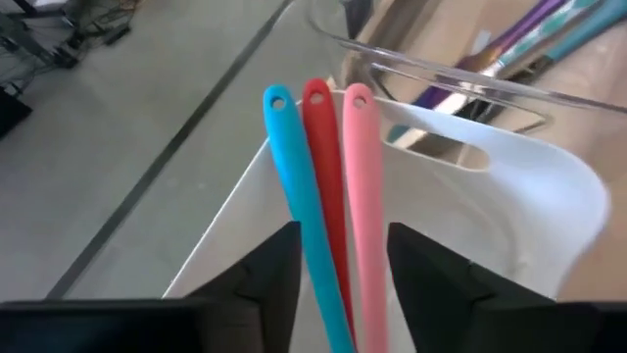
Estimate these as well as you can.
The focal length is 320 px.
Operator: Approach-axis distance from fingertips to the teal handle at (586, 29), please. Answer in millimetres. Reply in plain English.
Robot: Along the gripper's pointing direction, the teal handle at (586, 29) lies ahead of the fingertips by 160 mm.
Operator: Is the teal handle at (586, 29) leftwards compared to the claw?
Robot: no
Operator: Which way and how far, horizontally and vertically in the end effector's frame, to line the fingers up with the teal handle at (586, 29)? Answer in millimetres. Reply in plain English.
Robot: The in-plane displacement from the gripper axis to the teal handle at (586, 29) amounts to 189 mm to the right and 80 mm up.
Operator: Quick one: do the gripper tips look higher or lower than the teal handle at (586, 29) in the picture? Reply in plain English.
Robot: The gripper tips are lower in the picture.
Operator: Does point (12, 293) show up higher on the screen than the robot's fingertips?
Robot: No.
